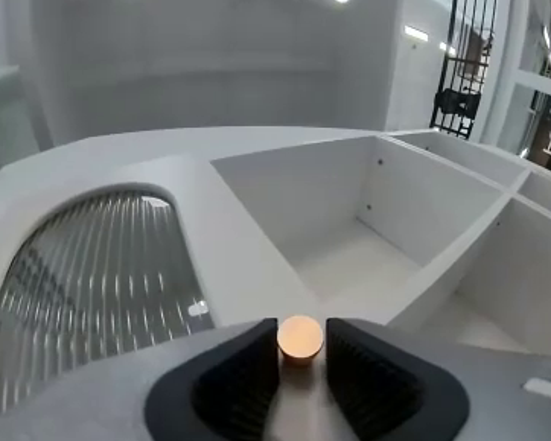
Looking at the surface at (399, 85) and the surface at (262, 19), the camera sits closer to the surface at (262, 19).
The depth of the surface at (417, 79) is 433 cm.
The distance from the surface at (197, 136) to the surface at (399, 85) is 516 cm.
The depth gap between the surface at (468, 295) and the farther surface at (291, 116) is 434 cm.
